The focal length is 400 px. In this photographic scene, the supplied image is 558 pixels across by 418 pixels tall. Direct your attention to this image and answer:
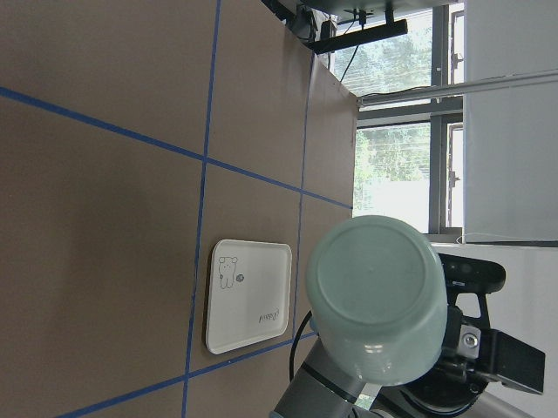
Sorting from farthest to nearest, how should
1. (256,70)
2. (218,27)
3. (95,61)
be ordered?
(256,70), (218,27), (95,61)

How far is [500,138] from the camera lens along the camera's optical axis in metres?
2.386

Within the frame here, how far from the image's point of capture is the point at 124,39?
60.7 centimetres

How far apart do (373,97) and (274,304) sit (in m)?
0.842

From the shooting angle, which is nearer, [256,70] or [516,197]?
[256,70]

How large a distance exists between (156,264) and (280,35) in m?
0.655

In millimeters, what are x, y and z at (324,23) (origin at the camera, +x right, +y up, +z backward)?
(157, 646, -1389)

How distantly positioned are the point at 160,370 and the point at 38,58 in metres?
0.500

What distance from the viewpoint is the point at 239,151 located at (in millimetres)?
863

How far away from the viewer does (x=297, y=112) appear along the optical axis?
3.561ft

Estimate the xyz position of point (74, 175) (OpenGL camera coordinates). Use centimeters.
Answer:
(-27.4, 4.7, -54.2)

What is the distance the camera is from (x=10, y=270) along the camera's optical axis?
473 millimetres

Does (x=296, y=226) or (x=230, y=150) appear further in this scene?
(x=296, y=226)

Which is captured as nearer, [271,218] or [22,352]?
[22,352]

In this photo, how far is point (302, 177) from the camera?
1.121 metres

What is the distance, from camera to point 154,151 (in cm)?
66.1

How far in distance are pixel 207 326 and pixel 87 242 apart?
0.306 meters

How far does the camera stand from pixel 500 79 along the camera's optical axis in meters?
1.252

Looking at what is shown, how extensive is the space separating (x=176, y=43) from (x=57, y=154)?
0.986 ft

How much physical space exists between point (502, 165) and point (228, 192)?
209.4 cm

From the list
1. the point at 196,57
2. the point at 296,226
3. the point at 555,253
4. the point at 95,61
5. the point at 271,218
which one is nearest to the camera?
the point at 95,61

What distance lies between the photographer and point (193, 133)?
2.428 feet

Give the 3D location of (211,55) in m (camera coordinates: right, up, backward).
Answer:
(-0.130, 0.300, -0.780)
